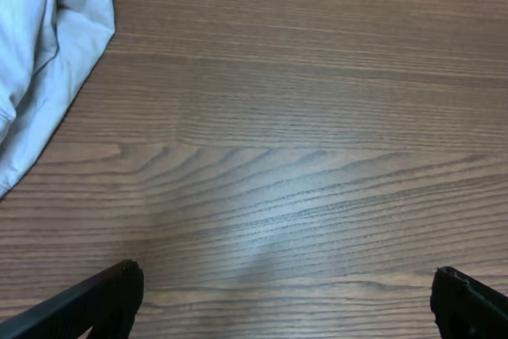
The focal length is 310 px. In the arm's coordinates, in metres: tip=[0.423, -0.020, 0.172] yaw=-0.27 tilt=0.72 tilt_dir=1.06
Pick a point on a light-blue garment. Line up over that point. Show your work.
Light-blue garment: at (48, 34)
Spot straight below the gripper: (245, 255)
Error right in the picture ≈ -0.170 m
Error up in the picture ≈ 0.176 m
Picture right, in the arm's axes = (cos(yaw), sin(yaw)) = (cos(-0.27), sin(-0.27)) = (0.964, -0.267)
Picture up, in the arm's axes = (-sin(yaw), cos(yaw)) = (0.267, 0.964)
Move = error right · picture right + error up · picture up = -0.170 · (0.964, -0.267) + 0.176 · (0.267, 0.964) = (-0.117, 0.215) m
Goal = tip + move = (0.423, -0.020) + (-0.117, 0.215) = (0.306, 0.195) m
Distance to move = √((-0.117)² + 0.215²) = 0.245 m
Lined up before moving (within 0.02 m)? 0.245 ≥ 0.02, so no
